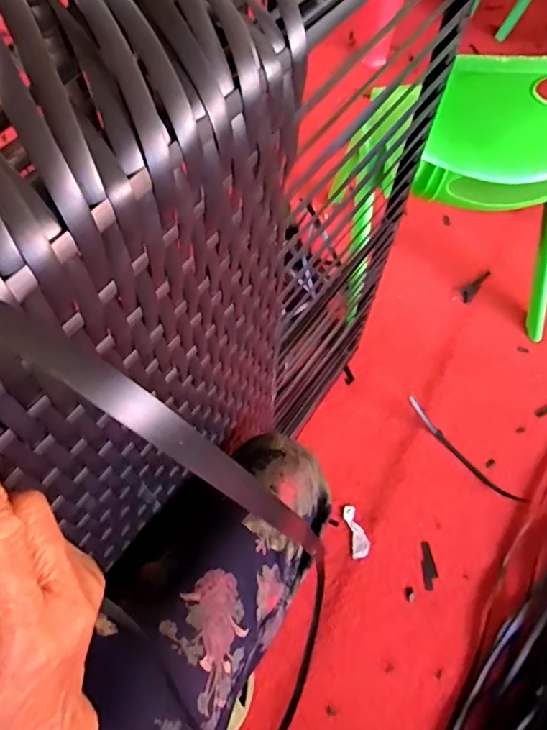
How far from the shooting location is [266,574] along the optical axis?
42.1 cm

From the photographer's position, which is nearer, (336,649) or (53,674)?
(53,674)

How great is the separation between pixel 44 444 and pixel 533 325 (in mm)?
902

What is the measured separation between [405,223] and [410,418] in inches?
15.11

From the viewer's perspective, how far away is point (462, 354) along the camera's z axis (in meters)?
0.889

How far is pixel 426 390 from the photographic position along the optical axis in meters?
0.869

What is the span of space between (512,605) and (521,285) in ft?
1.758

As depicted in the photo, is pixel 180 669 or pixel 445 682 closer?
pixel 180 669

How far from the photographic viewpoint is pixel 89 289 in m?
0.190

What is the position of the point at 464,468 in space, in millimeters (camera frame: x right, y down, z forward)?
(292, 157, 813)

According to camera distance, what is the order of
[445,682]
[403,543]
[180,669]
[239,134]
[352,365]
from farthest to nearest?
[352,365] > [403,543] > [445,682] > [180,669] > [239,134]

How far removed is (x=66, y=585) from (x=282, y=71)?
222 mm

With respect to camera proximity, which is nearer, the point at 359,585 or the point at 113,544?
the point at 113,544

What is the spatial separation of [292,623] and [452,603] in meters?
0.217

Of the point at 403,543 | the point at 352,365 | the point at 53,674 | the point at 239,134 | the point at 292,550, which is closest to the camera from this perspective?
the point at 53,674

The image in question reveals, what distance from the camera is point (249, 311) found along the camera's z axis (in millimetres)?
352

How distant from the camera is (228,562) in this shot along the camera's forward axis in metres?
0.407

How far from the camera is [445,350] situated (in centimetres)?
89.0

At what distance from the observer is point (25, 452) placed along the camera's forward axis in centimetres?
22.5

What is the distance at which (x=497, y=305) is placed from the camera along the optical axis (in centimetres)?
95.5

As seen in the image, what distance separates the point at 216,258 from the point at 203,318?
4.6 centimetres

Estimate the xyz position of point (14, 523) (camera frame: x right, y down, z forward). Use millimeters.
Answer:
(-88, 54, 183)

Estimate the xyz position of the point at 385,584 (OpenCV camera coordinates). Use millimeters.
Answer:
(157, 304, 751)
